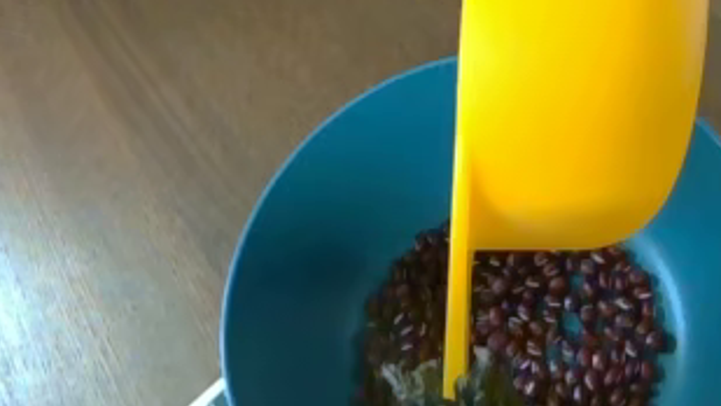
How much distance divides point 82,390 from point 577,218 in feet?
1.075

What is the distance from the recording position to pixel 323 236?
0.290 metres

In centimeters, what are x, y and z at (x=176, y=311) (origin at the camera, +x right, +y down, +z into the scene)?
(-8.5, 5.0, 38.0)

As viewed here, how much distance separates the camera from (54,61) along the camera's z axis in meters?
0.490

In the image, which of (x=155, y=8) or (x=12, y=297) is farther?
(x=155, y=8)

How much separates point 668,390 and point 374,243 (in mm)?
122

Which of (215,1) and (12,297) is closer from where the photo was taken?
(12,297)

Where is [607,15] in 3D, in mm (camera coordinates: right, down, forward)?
(31, -24, 91)

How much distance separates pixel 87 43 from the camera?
49.0 centimetres

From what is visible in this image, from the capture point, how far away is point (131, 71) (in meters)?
0.466

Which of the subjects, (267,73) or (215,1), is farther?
(215,1)

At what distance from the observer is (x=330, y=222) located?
290 millimetres

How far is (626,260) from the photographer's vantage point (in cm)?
27.5

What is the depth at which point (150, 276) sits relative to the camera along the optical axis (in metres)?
0.394

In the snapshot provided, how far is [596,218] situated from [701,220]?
162 millimetres

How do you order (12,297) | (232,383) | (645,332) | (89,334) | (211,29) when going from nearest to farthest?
(232,383) → (645,332) → (89,334) → (12,297) → (211,29)

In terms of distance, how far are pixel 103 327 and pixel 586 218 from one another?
1.086 feet

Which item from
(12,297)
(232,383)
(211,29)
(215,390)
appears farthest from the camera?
(211,29)

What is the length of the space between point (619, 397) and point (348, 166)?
126mm

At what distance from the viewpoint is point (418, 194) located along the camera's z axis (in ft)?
1.008

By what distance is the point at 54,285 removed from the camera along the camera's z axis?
1.344ft

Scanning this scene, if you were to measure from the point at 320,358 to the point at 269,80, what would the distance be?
0.648ft

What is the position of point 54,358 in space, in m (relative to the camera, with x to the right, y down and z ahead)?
(-0.142, 0.072, 0.390)
